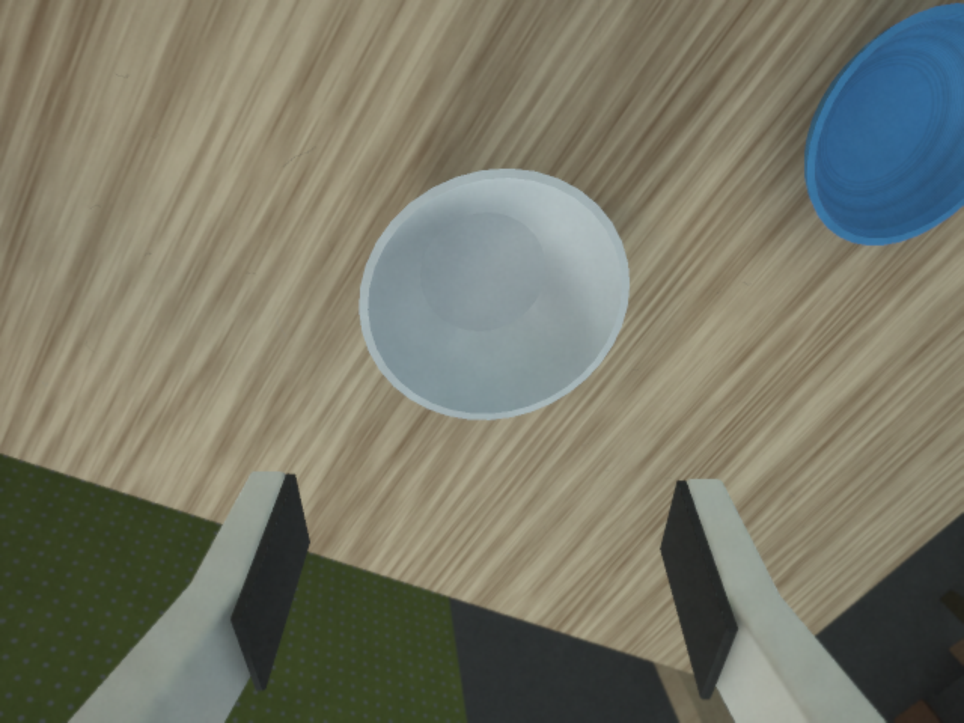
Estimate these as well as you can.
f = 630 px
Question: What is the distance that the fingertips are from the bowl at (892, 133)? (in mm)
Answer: About 230 mm.

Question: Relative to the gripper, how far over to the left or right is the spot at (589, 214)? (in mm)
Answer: 35 mm right.

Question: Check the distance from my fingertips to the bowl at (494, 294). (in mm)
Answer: About 128 mm.

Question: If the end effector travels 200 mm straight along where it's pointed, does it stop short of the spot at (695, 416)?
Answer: No.

